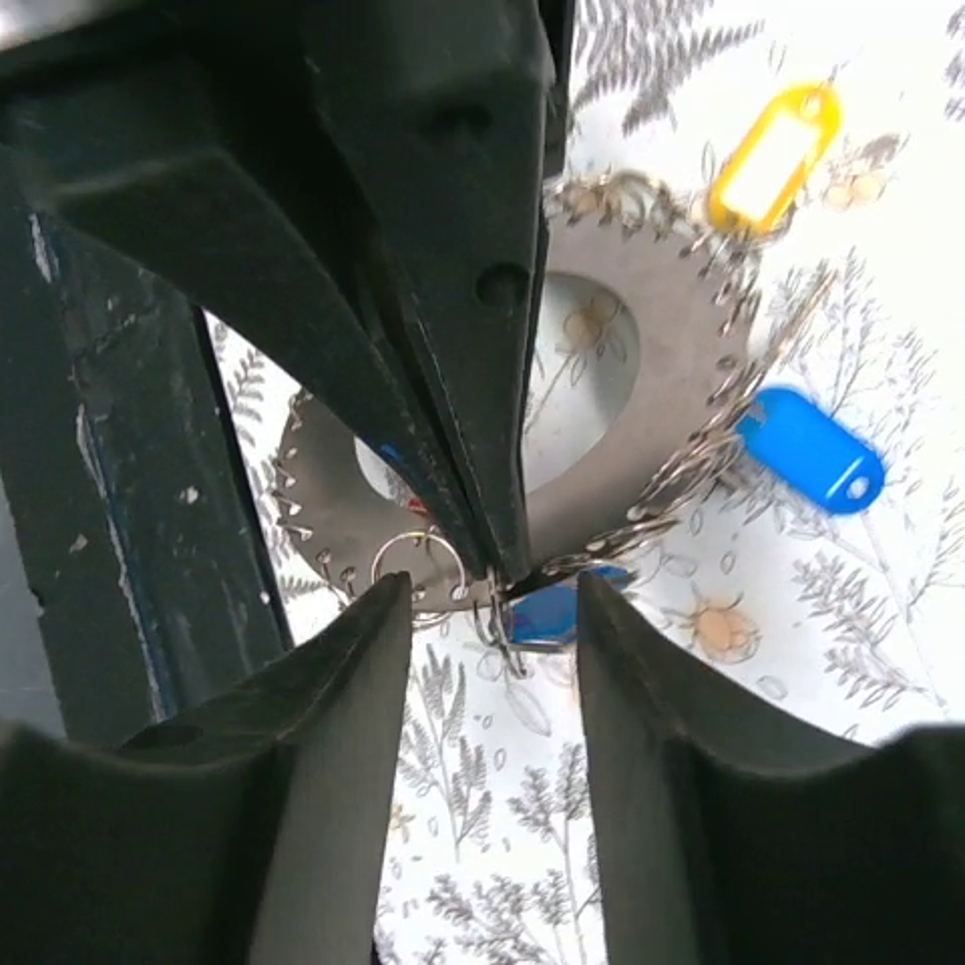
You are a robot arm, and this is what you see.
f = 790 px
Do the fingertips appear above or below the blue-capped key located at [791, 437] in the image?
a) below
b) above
a)
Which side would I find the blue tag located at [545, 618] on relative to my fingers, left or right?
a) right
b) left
a)
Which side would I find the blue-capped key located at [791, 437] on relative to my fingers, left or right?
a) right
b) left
a)
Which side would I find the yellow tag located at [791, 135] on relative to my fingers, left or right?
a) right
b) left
a)
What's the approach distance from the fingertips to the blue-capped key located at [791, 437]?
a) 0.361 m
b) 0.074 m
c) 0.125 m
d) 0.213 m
b)
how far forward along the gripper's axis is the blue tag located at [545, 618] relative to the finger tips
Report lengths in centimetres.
1.4 cm
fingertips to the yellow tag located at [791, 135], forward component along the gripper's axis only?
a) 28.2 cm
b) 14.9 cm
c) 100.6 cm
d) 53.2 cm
b)
